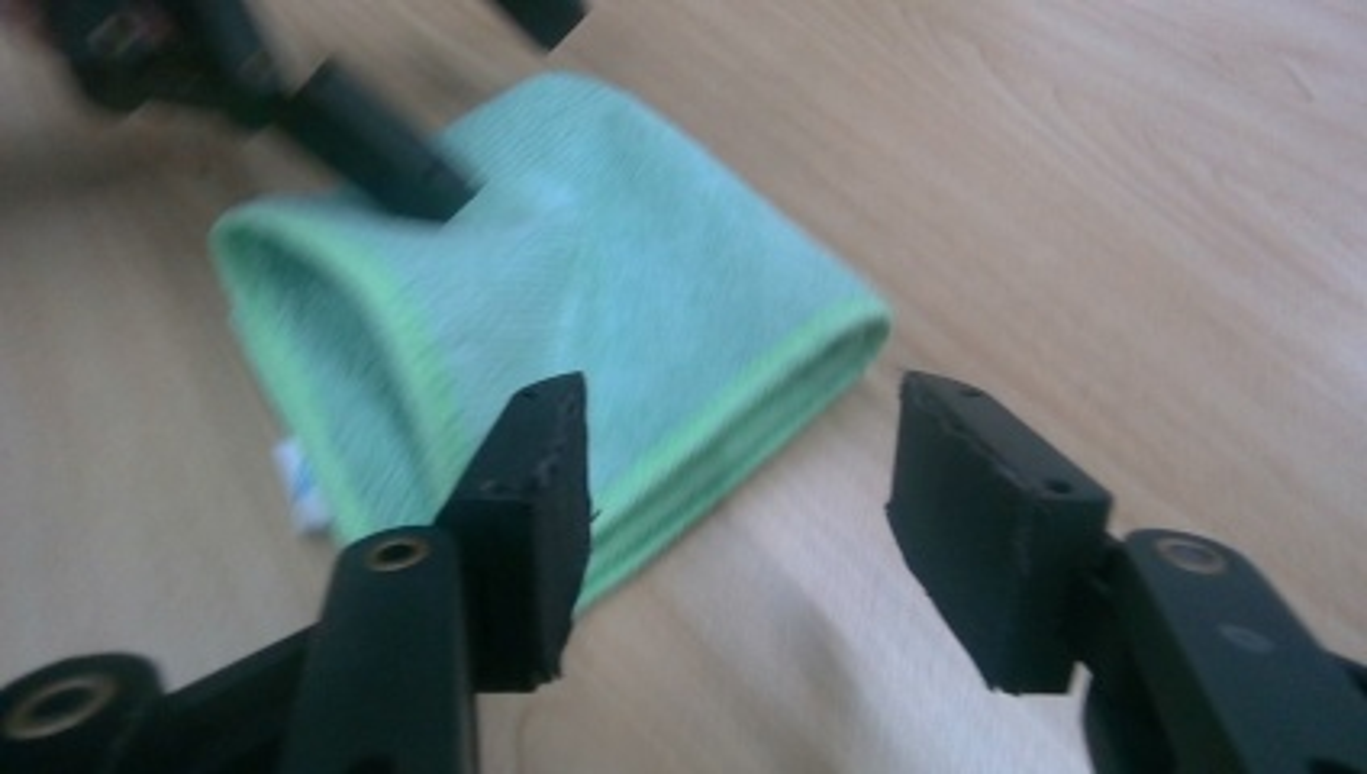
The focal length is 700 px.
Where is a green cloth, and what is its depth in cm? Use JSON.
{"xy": [620, 269], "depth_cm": 17.6}
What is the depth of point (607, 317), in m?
0.170
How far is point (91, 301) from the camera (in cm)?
20.8
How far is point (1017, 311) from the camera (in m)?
0.182
